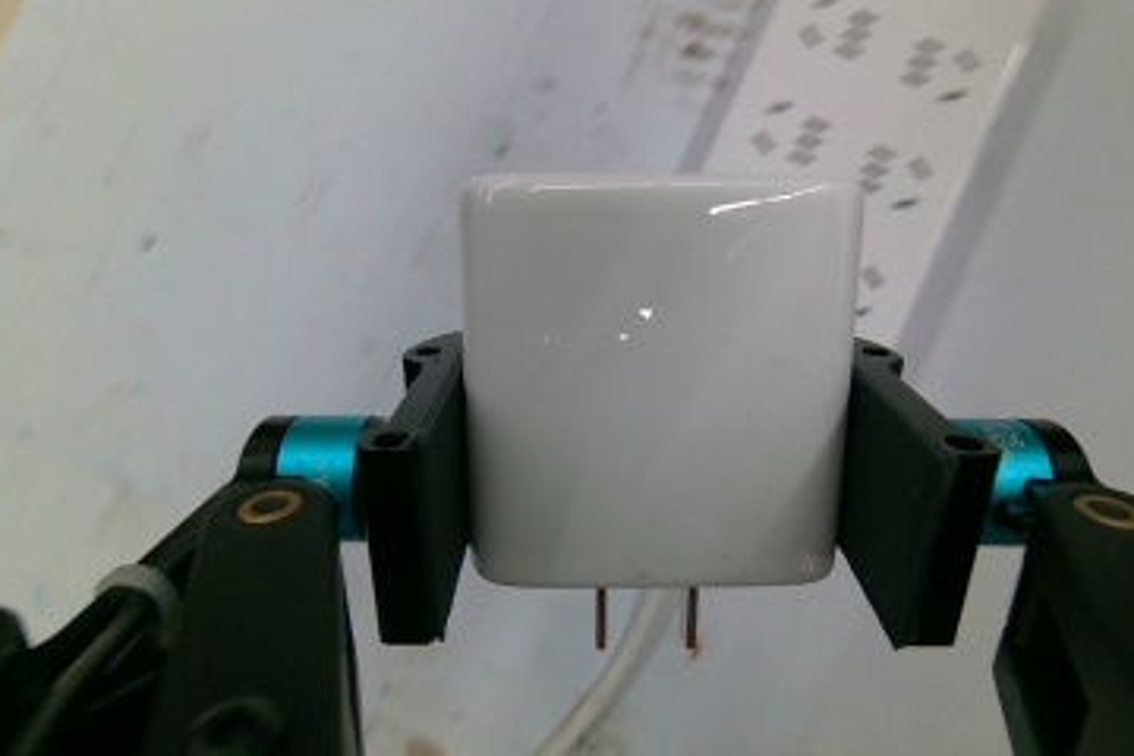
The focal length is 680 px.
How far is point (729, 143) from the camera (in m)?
0.24
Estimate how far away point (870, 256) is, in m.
0.23
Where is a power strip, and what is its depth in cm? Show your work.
Location: (842, 108)
Edges: (741, 76), (969, 175)
Apparent size = √((969 - 741)² + (175 - 76)²) = 249 px
Physical size ≈ 8.7 cm
Depth = focal length · physical size / apparent size = 680 · 8.7 / 249 = 23.8 cm
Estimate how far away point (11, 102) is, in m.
0.28
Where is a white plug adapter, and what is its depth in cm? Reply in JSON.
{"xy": [656, 379], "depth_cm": 8.6}
